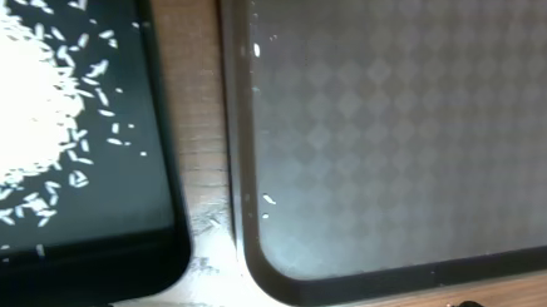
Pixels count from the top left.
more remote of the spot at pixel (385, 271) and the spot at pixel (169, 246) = the spot at pixel (385, 271)
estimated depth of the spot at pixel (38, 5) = 20 cm
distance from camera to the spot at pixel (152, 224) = 23 cm
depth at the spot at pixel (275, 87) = 23 cm
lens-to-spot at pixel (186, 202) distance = 21 cm
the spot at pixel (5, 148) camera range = 21 cm
